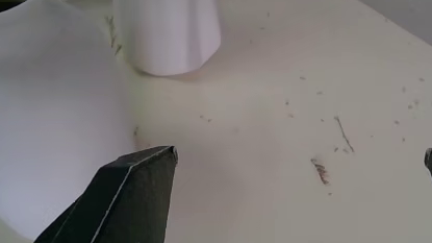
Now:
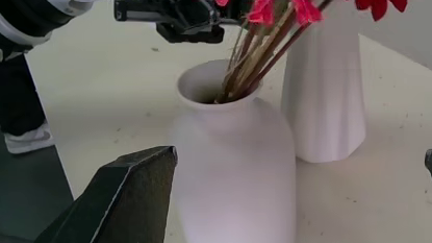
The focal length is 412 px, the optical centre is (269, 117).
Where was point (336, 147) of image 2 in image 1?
[185, 56]
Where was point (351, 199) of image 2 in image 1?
[206, 117]
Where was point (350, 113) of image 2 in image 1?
[200, 14]
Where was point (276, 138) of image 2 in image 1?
[88, 61]
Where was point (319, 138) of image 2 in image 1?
[164, 46]
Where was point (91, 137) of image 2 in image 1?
out of view
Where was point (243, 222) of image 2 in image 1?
[56, 174]
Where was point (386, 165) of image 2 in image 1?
[245, 73]
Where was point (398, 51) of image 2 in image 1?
out of view
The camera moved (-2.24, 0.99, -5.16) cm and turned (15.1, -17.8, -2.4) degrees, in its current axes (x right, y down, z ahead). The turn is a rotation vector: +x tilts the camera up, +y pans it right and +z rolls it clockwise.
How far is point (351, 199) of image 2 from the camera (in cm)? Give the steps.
Match in image 1: (206, 117)
Lens distortion: small
Corrected for the turn = (206, 117) rotated by (-15.1, 17.8, 2.4) degrees = (334, 229)
Disparity in y = 229 - 199 = 30 px
Pixels from centre = 229 - 117 = 112 px
Depth = (focal length × move down - pixels from centre × move ahead) / disparity = (412 × 0.99 - 112 × (-5.16)) / 30 = (407.88 - (-577.92)) / 30 = 985.8 / 30 = 32.9 cm
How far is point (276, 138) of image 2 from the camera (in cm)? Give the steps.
Match in image 1: (88, 61)
Lens distortion: small
Corrected for the turn = (88, 61) rotated by (-15.1, 17.8, 2.4) degrees = (227, 167)
Disparity in x = 227 - 276 = -49 px
Pixels from centre = 227 - 269 = -42 px
Depth = (focal length × move right - pixels from centre × move ahead) / disparity = (412 × (-2.24) - (-42) × (-5.16)) / (-49) = (-922.88 - 216.72) / (-49) = -1139.6 / (-49) = 23.3 cm
